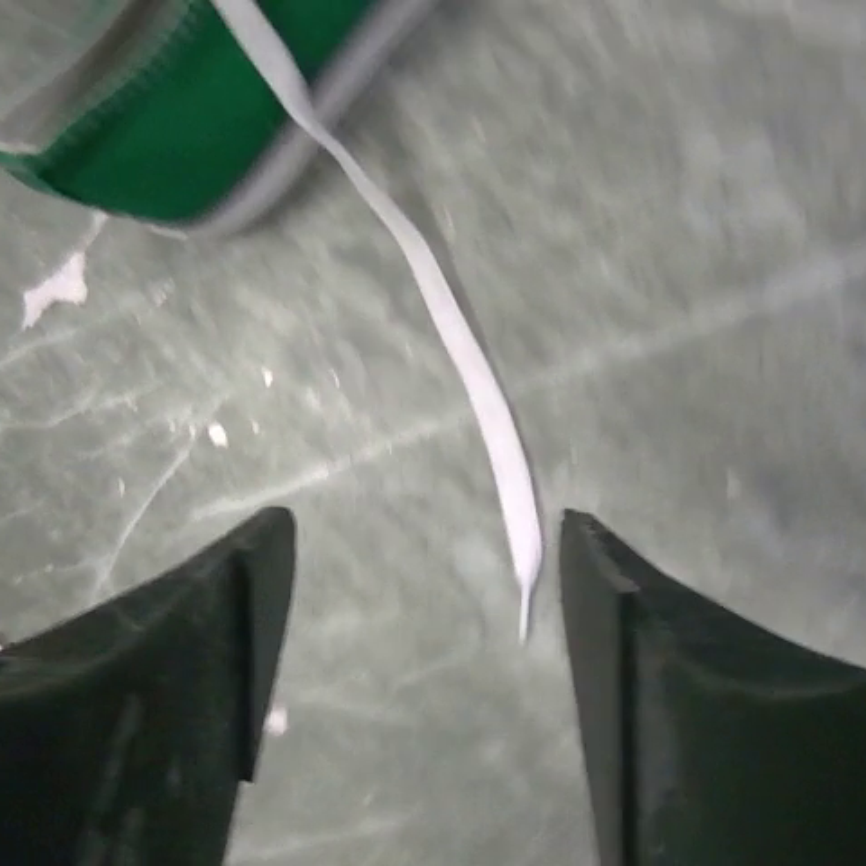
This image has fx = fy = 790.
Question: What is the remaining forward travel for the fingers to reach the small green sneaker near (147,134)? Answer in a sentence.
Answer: Ignoring sideways offset, the small green sneaker near (147,134) is ahead of the fingertips along the gripper's axis by 11.1 cm.

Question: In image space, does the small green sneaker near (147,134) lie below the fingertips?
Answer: No.

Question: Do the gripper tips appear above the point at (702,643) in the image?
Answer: Yes.

